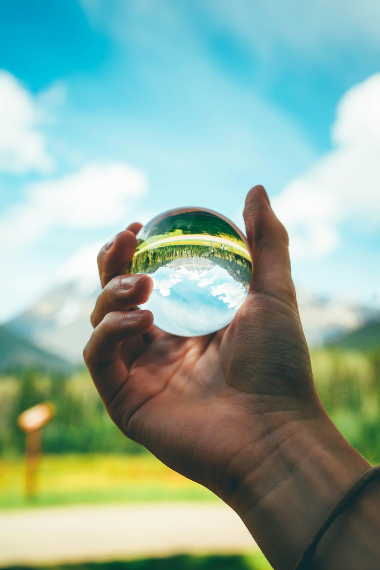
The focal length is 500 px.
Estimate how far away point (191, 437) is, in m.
0.273
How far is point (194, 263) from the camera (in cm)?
27.3
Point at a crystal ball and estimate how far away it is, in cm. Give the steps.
Position in the image: (192, 270)
Opposite edges: (181, 208), (205, 334)
Apparent size = sqrt((205 - 181)^2 + (334 - 208)^2) = 128 px
Physical size ≈ 7.3 cm
Distance = focal length * physical size / apparent size = 500 * 7.3 / 128 = 28.5 cm
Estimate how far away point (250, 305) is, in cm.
30.6
